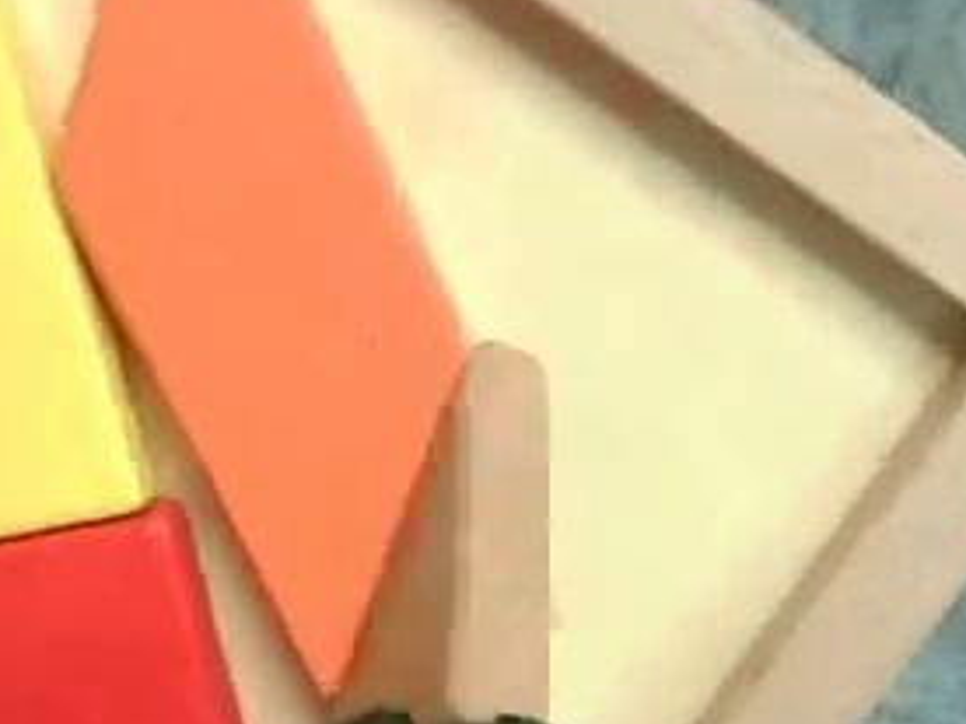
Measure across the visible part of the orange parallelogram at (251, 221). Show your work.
Actual size: about 2.6 cm
Opposite edges: (100, 291), (386, 159)
Size in the image = sqrt((386 - 100)^2 + (291 - 159)^2) = 315 px
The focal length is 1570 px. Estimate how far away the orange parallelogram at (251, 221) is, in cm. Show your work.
Distance from the camera = focal length * actual size / size in the image = 1570 * 2.6 / 315 = 13.0 cm
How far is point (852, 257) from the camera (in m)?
0.14
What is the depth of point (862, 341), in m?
0.14
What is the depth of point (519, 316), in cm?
13.8
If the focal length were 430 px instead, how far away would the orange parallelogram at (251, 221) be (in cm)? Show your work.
Distance from the camera = focal length * actual size / size in the image = 430 * 2.6 / 315 = 3.5 cm
